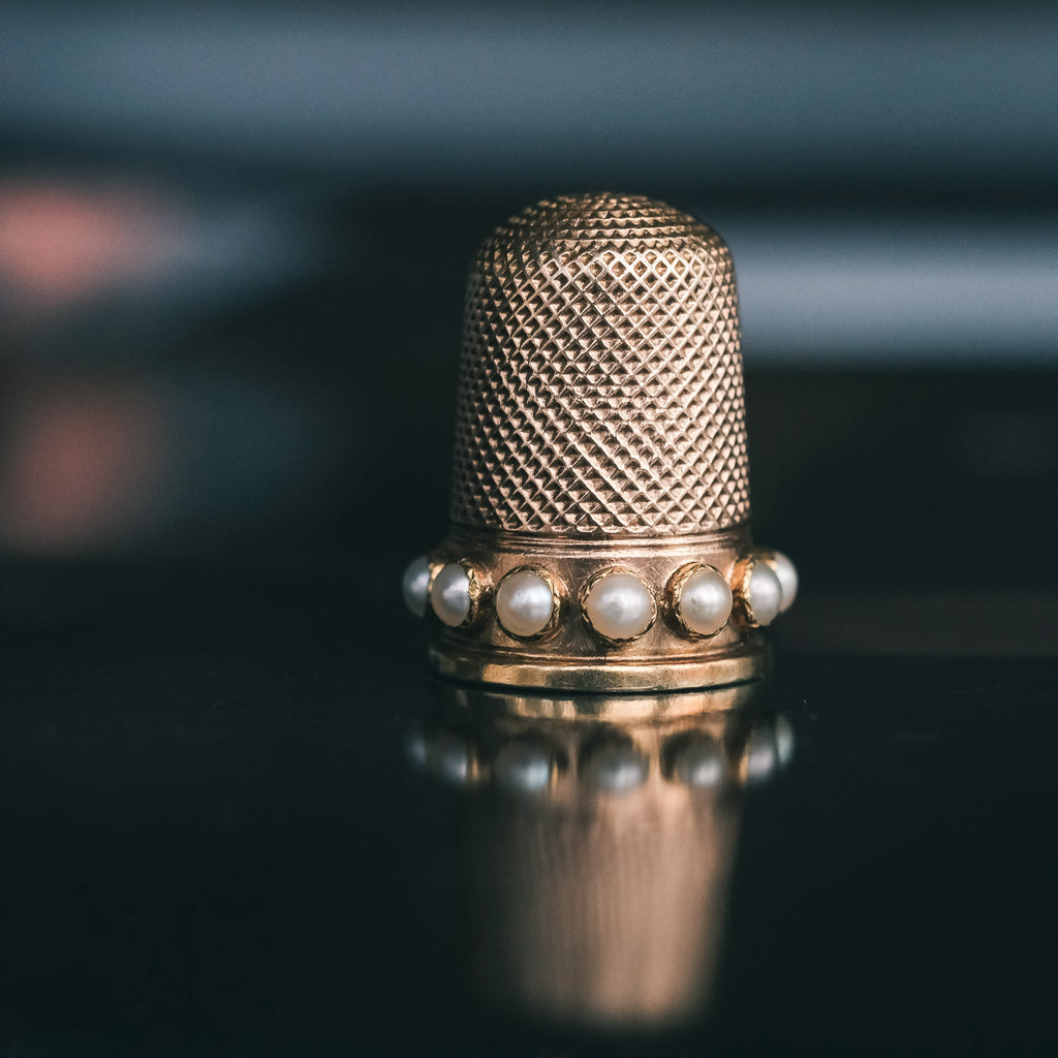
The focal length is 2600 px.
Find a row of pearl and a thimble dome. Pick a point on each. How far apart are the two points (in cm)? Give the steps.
Row of pearl: at (607, 596), depth: about 12.1 cm
Thimble dome: at (600, 375), depth: about 12.5 cm
Difference in the image plane: about 1.1 cm
Depth difference = 12.5 - 12.1 = 0.4 cm
Total distance = sqrt(difference in the image plane^2 + depth difference^2) = sqrt(1.1^2 + 0.4^2) = 1.2 cm
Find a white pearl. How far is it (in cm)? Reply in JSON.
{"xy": [524, 603], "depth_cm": 12.2}
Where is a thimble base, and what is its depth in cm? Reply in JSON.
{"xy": [608, 671], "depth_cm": 12.3}
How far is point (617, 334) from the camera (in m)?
0.12
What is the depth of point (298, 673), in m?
0.13
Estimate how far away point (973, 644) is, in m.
0.14
